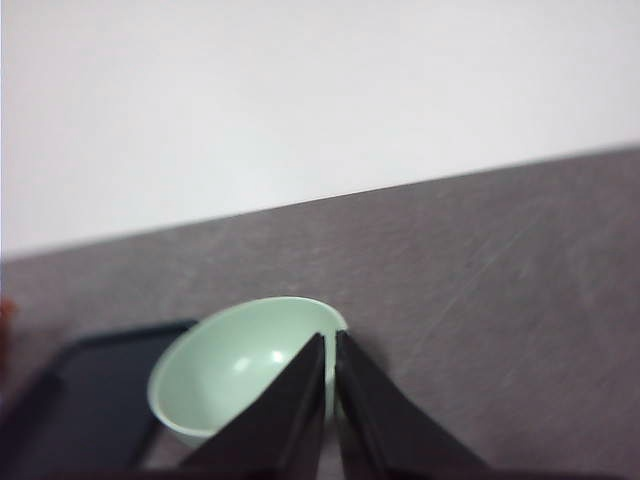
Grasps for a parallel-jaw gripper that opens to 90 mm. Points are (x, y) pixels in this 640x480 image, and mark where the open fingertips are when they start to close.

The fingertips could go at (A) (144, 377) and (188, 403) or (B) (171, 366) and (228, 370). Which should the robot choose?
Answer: B

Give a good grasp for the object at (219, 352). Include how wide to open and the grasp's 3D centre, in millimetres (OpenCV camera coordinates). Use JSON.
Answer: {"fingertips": [[300, 347], [346, 326]], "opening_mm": 41, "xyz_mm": [-4, 77, 354]}

